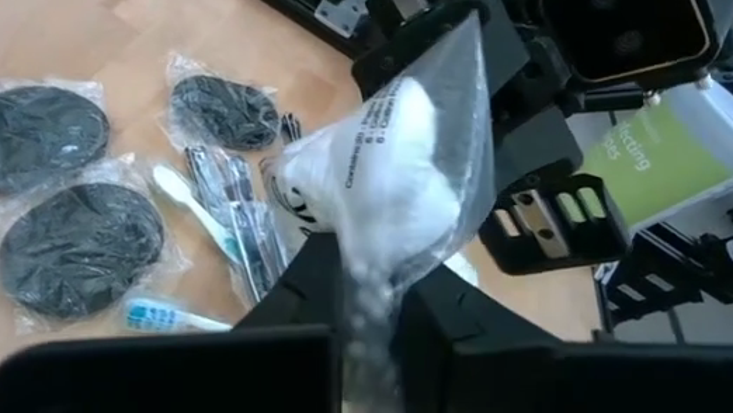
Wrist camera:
**Would it be false to say the bagged dark disc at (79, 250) is to the right of the small packet at (222, 113) from the camera's view?
(A) yes (B) no**
(A) yes

**Picture this frame reflected across its vertical center line. On which side of the small packet at (222, 113), left or right, does the bagged dark disc land?
(A) right (B) left**
(A) right

**Sliding a ruler held flat across the picture from its top edge downward, which of the bagged dark disc or the small packet at (222, 113) does the ruler reach first?
(A) the bagged dark disc (B) the small packet**
(B) the small packet

